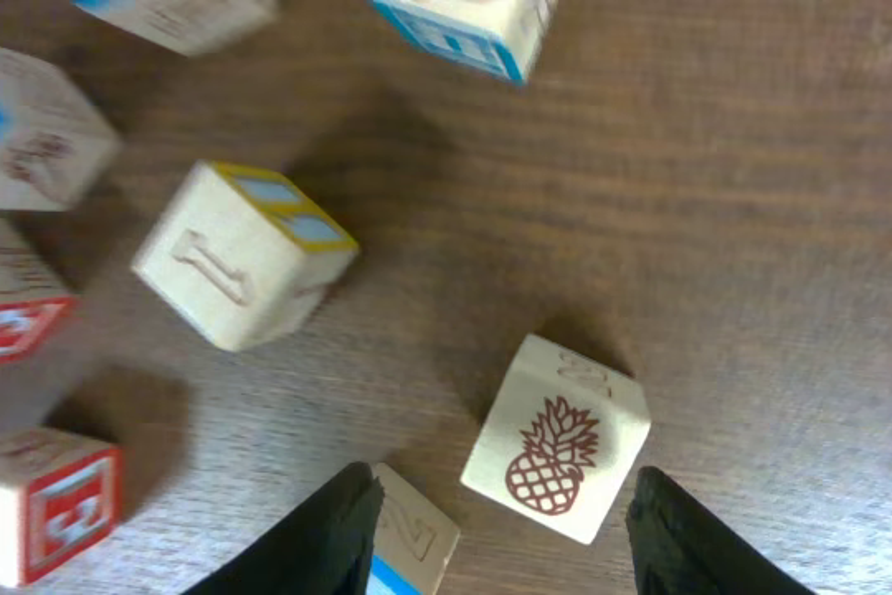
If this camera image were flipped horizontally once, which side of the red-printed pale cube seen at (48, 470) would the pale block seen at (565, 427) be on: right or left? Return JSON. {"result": "left"}
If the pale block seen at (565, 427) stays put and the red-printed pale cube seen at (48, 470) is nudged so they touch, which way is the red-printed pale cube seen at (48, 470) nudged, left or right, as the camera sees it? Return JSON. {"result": "right"}
